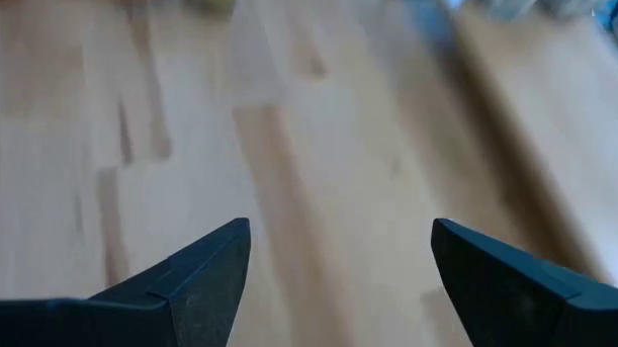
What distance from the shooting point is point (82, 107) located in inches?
8.04

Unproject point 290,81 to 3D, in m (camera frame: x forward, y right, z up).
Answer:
(0.259, -0.014, 0.073)

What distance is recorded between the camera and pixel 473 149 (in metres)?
0.283

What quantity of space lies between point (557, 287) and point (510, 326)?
1.5 cm

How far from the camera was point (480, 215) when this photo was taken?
25.4 centimetres

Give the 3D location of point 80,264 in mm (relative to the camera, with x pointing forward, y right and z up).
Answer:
(168, -118, -47)

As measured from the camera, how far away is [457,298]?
3.54 inches

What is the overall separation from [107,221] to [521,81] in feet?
1.043

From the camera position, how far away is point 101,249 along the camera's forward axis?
17.4 centimetres

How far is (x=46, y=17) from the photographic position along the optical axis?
225 millimetres

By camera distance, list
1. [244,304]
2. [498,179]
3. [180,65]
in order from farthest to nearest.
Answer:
[498,179] → [180,65] → [244,304]

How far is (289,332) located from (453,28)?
0.278 meters

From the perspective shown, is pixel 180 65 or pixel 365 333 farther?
pixel 180 65

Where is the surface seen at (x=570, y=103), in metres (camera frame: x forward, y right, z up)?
(0.275, 0.224, 0.060)

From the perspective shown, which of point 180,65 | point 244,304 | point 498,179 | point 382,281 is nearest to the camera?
point 244,304

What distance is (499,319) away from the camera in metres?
0.073

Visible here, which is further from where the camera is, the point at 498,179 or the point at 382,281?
the point at 498,179

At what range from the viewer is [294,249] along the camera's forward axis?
202 mm

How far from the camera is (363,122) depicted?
0.858ft

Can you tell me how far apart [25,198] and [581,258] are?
0.340 m

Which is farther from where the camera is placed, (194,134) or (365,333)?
(194,134)

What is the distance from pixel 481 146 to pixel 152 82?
0.890ft

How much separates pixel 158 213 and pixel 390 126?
184 millimetres
